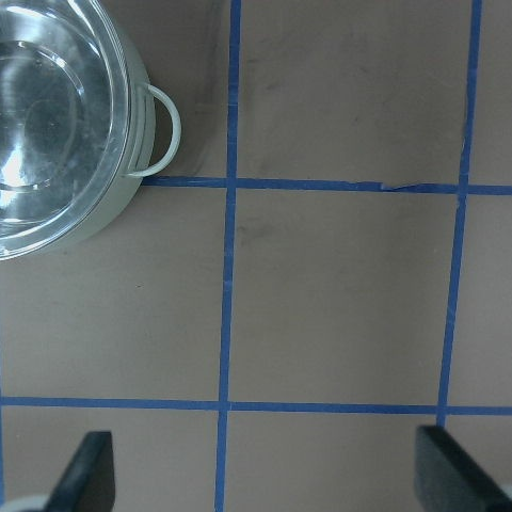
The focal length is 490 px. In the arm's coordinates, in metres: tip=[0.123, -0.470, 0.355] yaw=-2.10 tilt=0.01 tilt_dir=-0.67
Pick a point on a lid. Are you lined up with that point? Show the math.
Lid: at (9, 148)
Where the gripper would land: (235, 284)
Gap right in the picture ≈ -0.184 m
Gap up in the picture ≈ 0.128 m
Picture right, in the arm's axes = (cos(yaw), sin(yaw)) = (cos(-2.10), sin(-2.10)) = (-0.505, -0.863)
Picture up, in the arm's axes = (-sin(yaw), cos(yaw)) = (0.863, -0.505)
Move = gap right × picture right + gap up × picture up = -0.184 × (-0.505, -0.863) + 0.128 × (0.863, -0.505) = (0.203, 0.094) m
Target = tip + move = (0.123, -0.470) + (0.203, 0.094) = (0.326, -0.376) m
Distance to move = √(0.203² + 0.094²) = 0.224 m
Lined up (within 0.02 m)? 0.224 ≥ 0.02, so no
